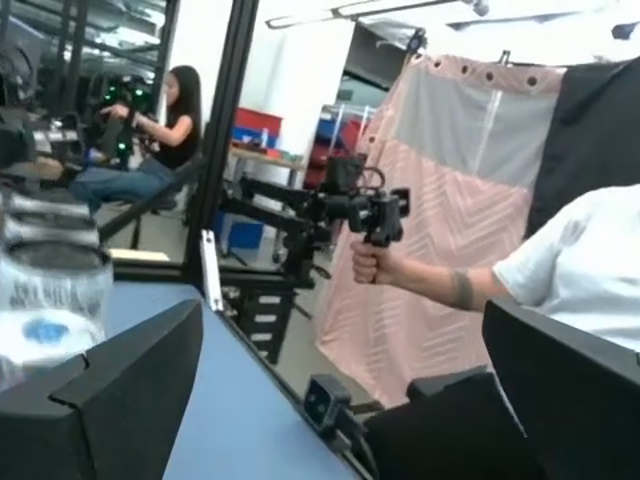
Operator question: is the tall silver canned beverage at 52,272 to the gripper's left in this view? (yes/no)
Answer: Yes.
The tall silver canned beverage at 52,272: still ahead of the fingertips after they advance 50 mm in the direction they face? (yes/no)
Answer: Yes.
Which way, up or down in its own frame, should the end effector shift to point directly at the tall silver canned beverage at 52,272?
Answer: Down.
